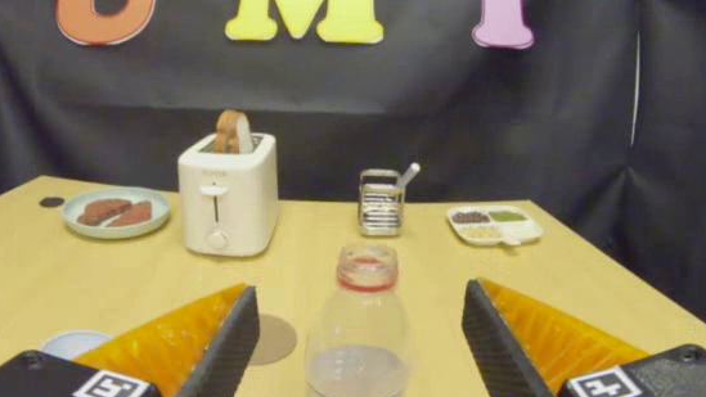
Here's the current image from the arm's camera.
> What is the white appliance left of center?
a toaster
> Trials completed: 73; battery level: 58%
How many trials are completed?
73 trials
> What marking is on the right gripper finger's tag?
a black-and-white square marker
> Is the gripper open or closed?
open
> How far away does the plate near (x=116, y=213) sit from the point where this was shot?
~0.650 m.
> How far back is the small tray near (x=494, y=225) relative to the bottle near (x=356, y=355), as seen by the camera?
~0.484 m.
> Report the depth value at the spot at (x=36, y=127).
~0.838 m.
